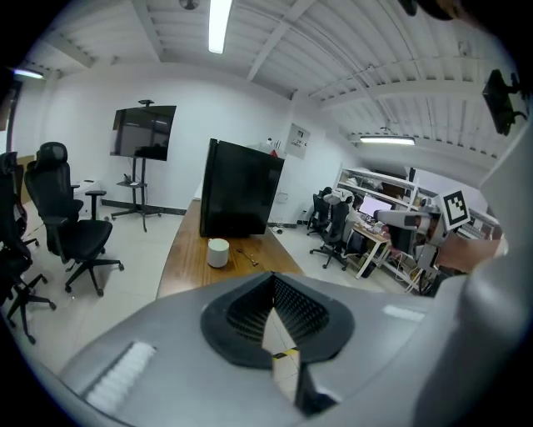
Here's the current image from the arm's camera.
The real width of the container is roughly 7.9 centimetres.
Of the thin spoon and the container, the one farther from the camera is the thin spoon.
